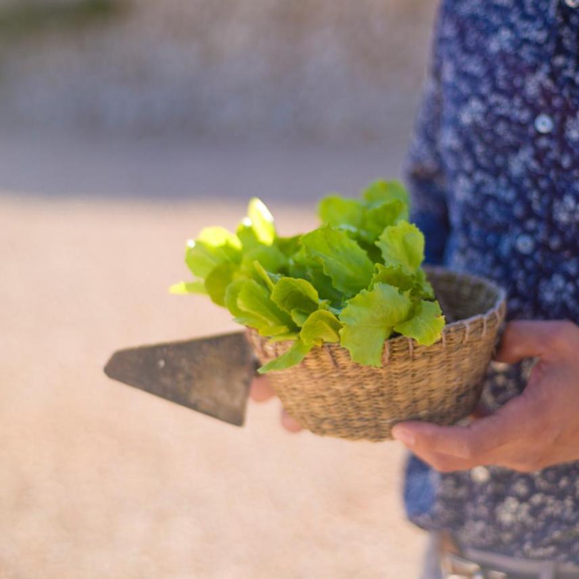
Measured along its longest side, the woven basket is about 17.1 cm.
Relative to the camera, the metal trowel sits at a depth of 99.5 cm.
Along its longest axis, the basket rim measures 18.1 cm.
